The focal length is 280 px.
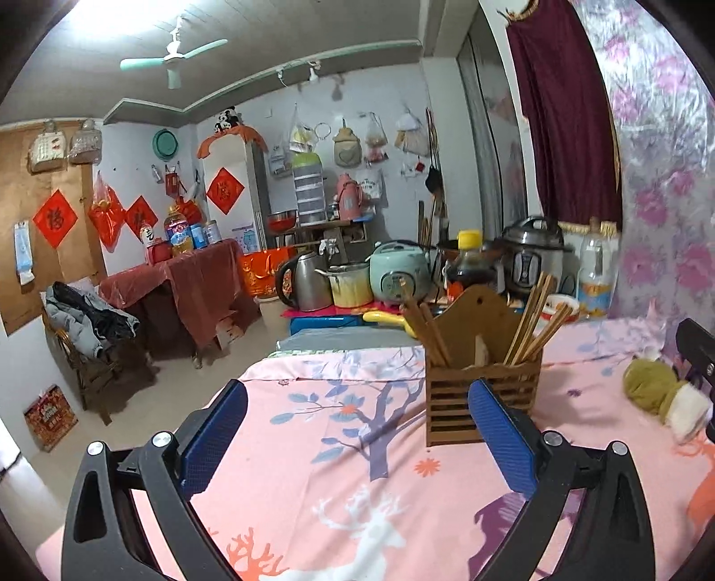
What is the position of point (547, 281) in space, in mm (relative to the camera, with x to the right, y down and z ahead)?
(197, -24, 237)

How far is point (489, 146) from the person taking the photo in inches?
70.59

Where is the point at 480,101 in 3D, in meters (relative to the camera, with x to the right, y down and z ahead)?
(1.011, -1.688, 1.652)

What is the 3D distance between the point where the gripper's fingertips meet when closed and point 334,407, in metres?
0.332

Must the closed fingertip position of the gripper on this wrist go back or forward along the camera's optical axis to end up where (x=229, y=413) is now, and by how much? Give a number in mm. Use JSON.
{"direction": "back", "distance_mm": 40}

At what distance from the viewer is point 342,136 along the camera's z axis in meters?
2.091

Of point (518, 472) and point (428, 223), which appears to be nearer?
point (518, 472)

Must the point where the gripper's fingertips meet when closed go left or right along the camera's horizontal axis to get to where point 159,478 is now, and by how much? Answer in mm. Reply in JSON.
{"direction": "left", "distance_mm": 52}

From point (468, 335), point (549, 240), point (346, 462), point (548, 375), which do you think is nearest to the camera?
point (346, 462)

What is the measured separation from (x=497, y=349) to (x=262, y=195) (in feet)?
8.100

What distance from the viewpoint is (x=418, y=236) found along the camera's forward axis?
7.675 ft

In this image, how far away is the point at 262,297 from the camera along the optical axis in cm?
197.8

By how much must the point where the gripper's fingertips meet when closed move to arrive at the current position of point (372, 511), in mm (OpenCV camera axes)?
(15, 182, 97)

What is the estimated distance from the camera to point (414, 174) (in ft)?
7.081

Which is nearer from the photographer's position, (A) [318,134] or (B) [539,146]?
(B) [539,146]

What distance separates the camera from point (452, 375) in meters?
0.293

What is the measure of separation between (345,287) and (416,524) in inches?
33.22

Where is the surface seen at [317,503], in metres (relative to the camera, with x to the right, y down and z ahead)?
(-0.045, 0.219, 0.243)

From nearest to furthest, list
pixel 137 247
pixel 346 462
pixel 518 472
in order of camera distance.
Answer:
pixel 518 472 → pixel 346 462 → pixel 137 247

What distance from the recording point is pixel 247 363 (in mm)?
1645

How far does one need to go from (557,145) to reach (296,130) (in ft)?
7.180

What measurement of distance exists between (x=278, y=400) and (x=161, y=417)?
1.242m

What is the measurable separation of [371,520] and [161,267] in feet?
5.191

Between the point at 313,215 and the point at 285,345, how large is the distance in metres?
1.554

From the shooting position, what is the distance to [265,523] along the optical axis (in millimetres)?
212

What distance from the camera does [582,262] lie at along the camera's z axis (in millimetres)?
586

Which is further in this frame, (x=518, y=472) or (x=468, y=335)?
(x=468, y=335)
